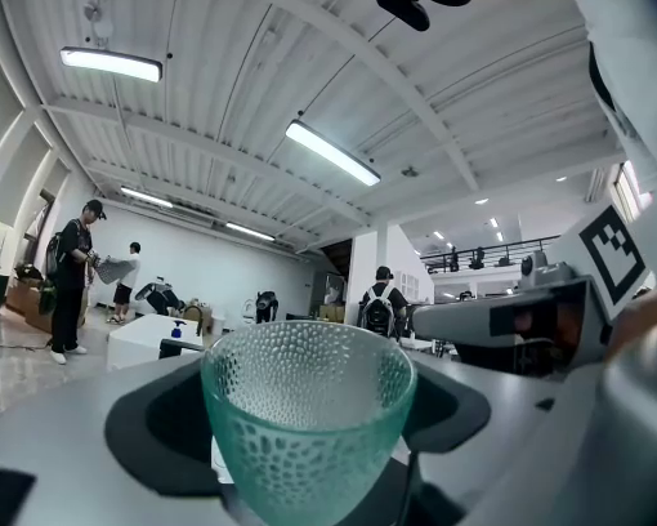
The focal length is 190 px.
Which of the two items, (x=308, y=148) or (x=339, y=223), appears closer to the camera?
(x=308, y=148)

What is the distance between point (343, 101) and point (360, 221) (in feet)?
6.937

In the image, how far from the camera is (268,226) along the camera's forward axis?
4.212 metres

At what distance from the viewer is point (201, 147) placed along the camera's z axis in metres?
1.898

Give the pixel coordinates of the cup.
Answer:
(308,432)

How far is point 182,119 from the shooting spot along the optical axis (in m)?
1.610

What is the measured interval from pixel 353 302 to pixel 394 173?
2.353m

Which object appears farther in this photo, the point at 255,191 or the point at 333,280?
the point at 333,280

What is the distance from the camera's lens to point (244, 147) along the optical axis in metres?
2.153

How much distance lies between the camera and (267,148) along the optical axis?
2.186 m

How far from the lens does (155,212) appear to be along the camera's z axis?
3.200 metres

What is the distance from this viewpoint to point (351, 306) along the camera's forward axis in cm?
364.5

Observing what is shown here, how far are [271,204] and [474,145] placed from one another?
10.990 ft

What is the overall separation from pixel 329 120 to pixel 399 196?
1.665 m

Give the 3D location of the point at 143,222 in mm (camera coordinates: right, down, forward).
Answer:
(-3927, -876, 3051)

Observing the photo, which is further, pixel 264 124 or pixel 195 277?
pixel 195 277

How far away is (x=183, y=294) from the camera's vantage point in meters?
3.541

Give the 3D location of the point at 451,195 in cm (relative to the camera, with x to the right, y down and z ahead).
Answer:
(170.8, -91.7, 240.7)
